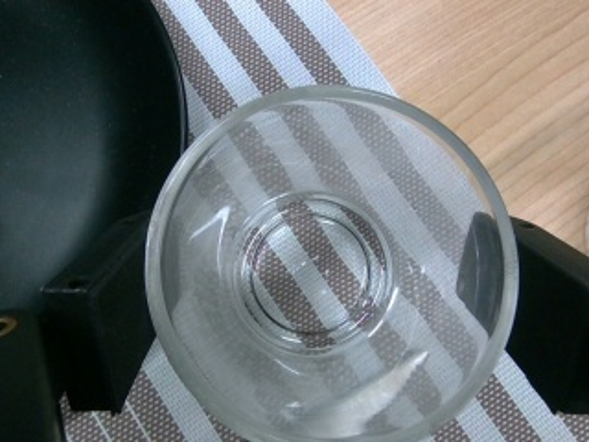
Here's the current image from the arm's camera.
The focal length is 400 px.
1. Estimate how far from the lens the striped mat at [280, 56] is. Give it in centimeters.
That's 17.4 cm.
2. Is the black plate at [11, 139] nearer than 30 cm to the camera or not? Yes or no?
yes
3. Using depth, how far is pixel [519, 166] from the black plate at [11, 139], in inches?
It's about 8.4 in.
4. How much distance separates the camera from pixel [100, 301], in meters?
I'd estimate 0.068 m.
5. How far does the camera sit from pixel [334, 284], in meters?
It's 0.156 m away.
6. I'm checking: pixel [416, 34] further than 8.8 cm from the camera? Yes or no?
yes
